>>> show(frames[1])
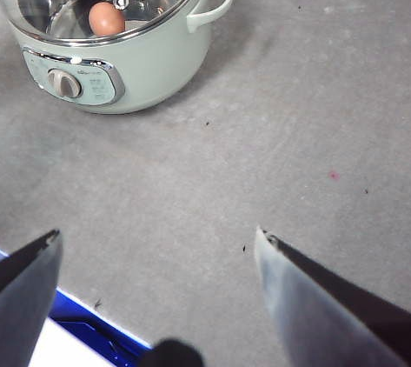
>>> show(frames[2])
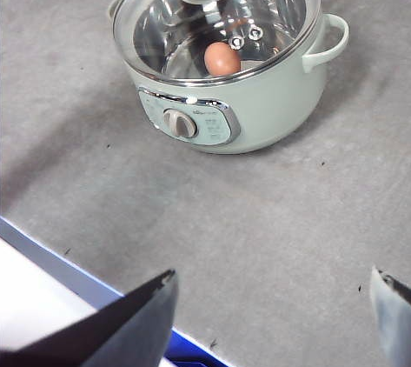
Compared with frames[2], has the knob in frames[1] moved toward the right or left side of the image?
left
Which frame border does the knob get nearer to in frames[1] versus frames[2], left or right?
left
